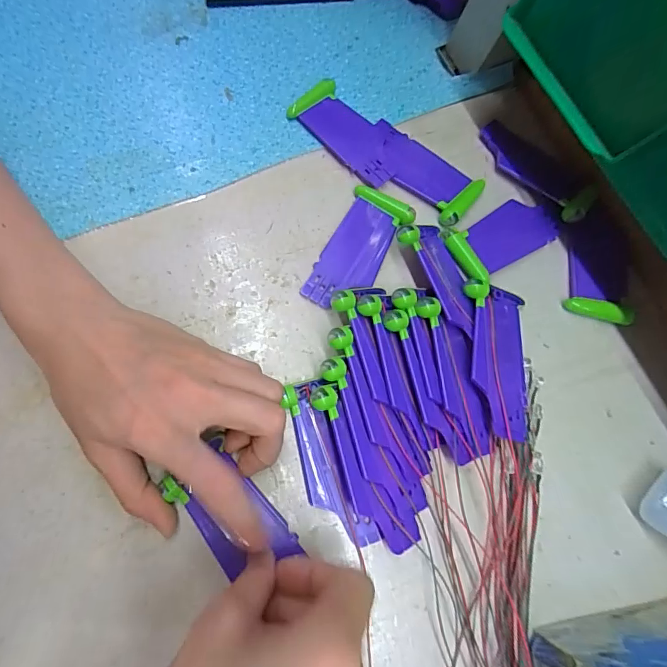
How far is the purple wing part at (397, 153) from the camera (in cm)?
29.5
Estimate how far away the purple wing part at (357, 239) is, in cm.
27.1
